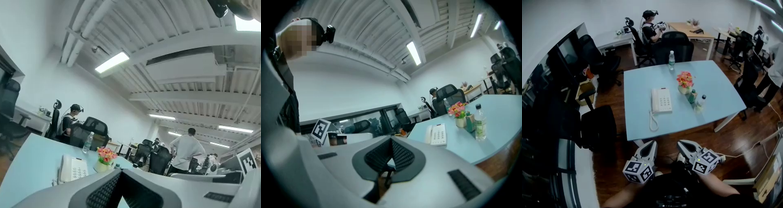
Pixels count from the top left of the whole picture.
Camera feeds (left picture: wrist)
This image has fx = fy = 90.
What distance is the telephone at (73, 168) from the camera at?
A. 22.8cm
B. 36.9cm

B

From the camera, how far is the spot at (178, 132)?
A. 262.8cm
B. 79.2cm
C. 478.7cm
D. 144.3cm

C

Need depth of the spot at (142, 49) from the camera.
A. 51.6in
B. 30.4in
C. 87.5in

C

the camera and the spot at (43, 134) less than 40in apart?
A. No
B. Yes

A

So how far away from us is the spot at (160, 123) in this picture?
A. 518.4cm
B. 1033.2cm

A

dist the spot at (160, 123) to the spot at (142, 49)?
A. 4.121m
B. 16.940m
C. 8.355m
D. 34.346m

A

